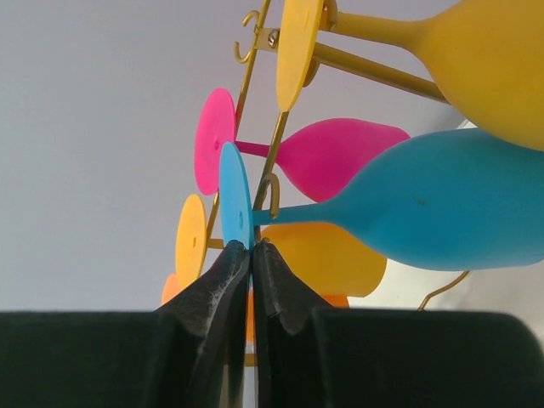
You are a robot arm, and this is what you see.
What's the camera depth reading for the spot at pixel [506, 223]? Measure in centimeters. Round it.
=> 17 centimeters
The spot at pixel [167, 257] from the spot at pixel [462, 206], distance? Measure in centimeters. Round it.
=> 59 centimeters
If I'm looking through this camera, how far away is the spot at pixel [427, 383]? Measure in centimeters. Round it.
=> 3 centimeters
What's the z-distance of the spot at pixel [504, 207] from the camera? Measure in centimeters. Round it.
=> 17 centimeters
